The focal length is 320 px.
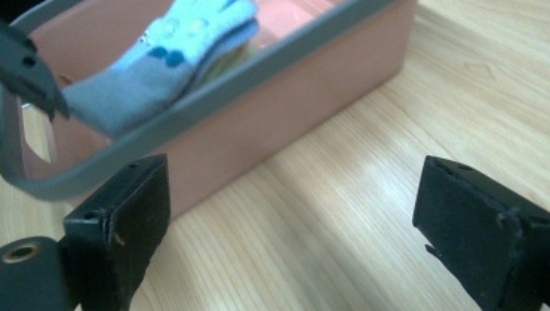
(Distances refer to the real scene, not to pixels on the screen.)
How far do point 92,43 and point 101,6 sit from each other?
0.109 feet

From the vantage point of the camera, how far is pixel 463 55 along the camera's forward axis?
0.242m

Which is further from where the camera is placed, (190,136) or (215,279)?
(215,279)

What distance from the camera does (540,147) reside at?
0.193m

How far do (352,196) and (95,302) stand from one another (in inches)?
6.44

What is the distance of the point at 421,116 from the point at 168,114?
0.544 feet

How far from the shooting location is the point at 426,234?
0.093m

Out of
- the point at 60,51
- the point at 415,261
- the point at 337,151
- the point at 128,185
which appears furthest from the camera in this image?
the point at 60,51

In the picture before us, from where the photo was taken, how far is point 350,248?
0.603ft

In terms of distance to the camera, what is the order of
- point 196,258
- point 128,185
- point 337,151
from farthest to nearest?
point 337,151 > point 196,258 > point 128,185

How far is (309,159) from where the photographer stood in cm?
22.1

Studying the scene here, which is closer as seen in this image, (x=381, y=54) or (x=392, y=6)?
(x=392, y=6)

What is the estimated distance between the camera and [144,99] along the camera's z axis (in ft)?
0.593

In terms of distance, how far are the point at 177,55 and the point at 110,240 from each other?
15.9cm

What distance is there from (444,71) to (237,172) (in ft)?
0.540

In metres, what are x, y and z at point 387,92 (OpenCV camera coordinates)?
(0.082, -0.046, 0.238)

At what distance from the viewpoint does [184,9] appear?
8.61 inches

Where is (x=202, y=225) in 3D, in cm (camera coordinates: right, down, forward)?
(-4.8, 4.7, 21.0)

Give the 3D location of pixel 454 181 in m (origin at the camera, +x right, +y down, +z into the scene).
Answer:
(0.044, 0.006, 0.081)

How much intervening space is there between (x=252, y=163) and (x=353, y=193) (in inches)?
2.71

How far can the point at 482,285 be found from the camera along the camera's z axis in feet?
0.242

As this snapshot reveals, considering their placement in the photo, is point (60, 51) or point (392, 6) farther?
point (60, 51)

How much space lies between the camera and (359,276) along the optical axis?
0.175 meters
